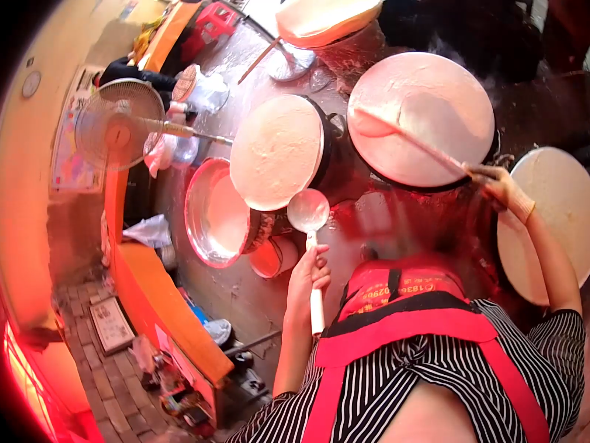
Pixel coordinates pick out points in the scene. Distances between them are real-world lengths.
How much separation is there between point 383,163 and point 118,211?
2697 millimetres

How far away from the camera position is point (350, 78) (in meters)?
0.81

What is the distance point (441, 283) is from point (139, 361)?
7.941 ft

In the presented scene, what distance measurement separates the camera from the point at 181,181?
248.3 cm

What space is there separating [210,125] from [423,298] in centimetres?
250.9

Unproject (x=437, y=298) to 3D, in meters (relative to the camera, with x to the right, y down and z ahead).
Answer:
(0.188, 0.104, 0.247)

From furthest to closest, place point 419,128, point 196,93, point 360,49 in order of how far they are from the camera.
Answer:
point 196,93 → point 360,49 → point 419,128

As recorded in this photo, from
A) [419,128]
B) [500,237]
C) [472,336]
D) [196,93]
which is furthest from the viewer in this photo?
[196,93]

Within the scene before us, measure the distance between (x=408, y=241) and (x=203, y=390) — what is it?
167.6 centimetres

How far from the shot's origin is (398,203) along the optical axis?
49.30 inches

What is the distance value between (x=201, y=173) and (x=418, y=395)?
1229 millimetres

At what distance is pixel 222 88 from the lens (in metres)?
2.02

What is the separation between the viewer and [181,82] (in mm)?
1667

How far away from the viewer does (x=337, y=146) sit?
26.40 inches

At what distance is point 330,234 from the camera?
4.861ft

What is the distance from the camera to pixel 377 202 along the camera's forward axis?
1.32 m

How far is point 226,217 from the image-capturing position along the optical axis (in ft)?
3.86

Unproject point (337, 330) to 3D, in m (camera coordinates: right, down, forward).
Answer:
(0.054, 0.147, 0.279)

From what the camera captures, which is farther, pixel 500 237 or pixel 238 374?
pixel 238 374

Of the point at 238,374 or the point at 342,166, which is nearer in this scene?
the point at 342,166

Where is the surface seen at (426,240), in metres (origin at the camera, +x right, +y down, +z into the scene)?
(0.770, 0.110, 1.178)

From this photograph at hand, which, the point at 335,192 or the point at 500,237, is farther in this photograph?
the point at 335,192

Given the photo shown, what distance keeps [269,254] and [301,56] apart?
1.59 m
